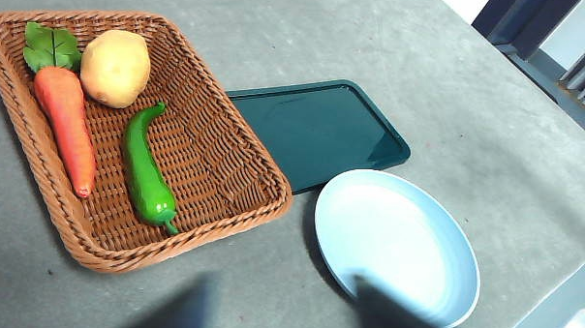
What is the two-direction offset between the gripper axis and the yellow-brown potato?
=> Left: 0.160 m, then up: 0.038 m
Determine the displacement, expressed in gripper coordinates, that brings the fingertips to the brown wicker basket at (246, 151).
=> Left: 0.035 m, then down: 0.039 m, then forward: 0.303 m
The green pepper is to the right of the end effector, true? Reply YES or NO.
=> NO
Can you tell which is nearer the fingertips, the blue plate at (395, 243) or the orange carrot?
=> The orange carrot
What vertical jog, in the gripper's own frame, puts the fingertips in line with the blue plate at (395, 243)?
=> Down: 0.156 m
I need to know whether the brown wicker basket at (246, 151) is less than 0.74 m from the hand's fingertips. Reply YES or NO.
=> YES
